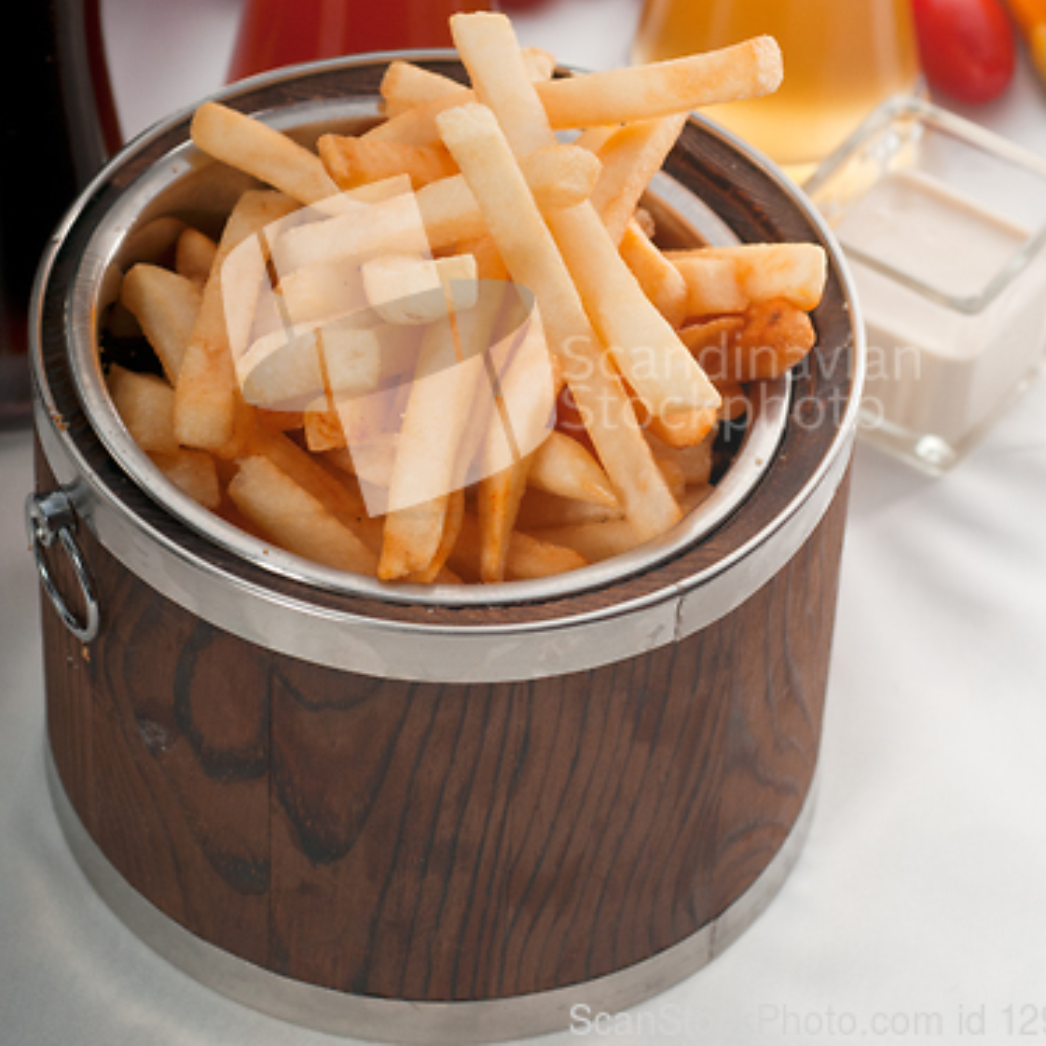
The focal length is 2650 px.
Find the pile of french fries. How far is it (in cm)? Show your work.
Pixel: (409, 292)
Edges: (124, 420), (818, 247)
Span in the image = √((818 - 124)² + (420 - 247)²) = 715 px
True span ≈ 11.6 cm
Distance from the camera = focal length · true span / span in the image = 2650 · 11.6 / 715 = 43.0 cm
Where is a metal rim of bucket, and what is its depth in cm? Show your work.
Pixel: (395, 633)
Edges: (37, 381), (770, 577)
Span in the image = √((770 - 37)² + (577 - 381)²) = 759 px
True span ≈ 11.9 cm
Distance from the camera = focal length · true span / span in the image = 2650 · 11.9 / 759 = 41.5 cm
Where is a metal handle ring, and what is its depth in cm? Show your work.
Pixel: (62, 532)
Edges: (40, 493), (88, 641)
Span in the image = √((88 - 40)² + (641 - 493)²) = 156 px
True span ≈ 2.6 cm
Distance from the camera = focal length · true span / span in the image = 2650 · 2.6 / 156 = 44.2 cm
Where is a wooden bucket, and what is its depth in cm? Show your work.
Pixel: (423, 703)
Edges: (37, 552), (809, 795)
Span in the image = √((809 - 37)² + (795 - 552)²) = 809 px
True span ≈ 13.4 cm
Distance from the camera = focal length · true span / span in the image = 2650 · 13.4 / 809 = 43.9 cm
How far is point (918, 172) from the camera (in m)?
0.600
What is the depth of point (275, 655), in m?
0.417
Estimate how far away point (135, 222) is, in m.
0.470
